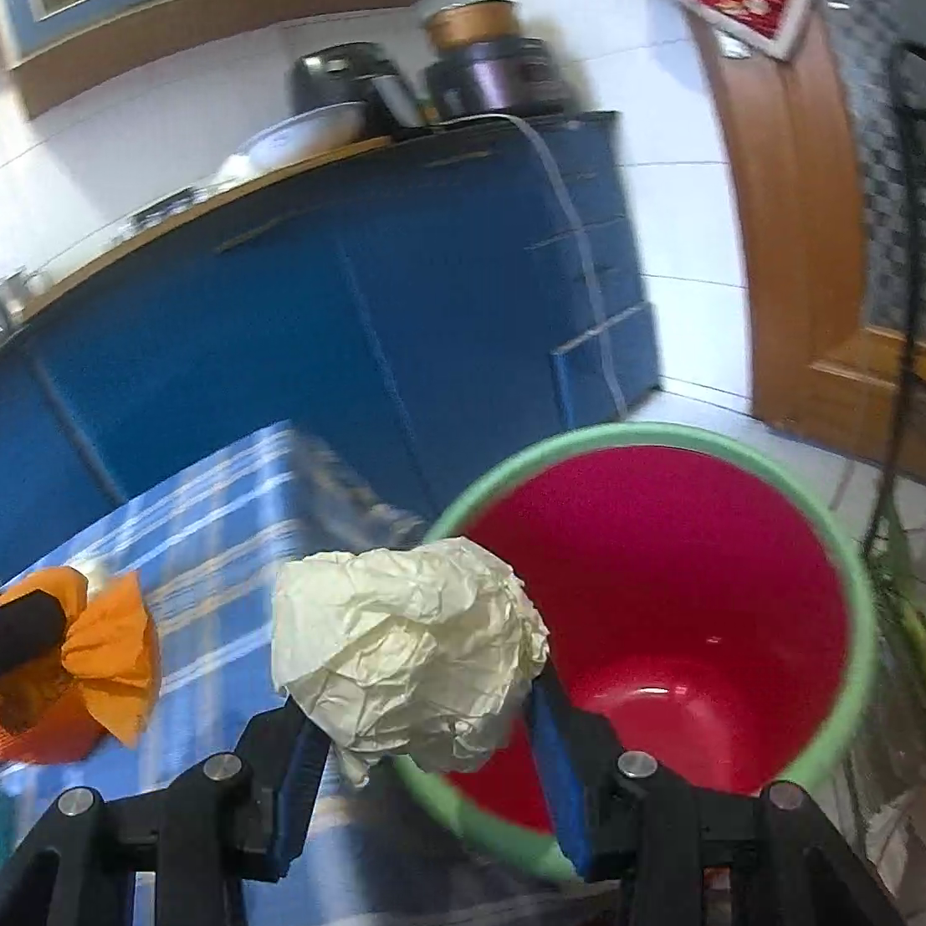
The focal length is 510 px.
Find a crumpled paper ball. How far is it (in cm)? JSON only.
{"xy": [406, 652], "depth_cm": 8.7}
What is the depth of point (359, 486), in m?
0.52
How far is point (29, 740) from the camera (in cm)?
18.7
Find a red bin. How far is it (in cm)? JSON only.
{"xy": [855, 586], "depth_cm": 16.5}
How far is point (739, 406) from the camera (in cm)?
111.6
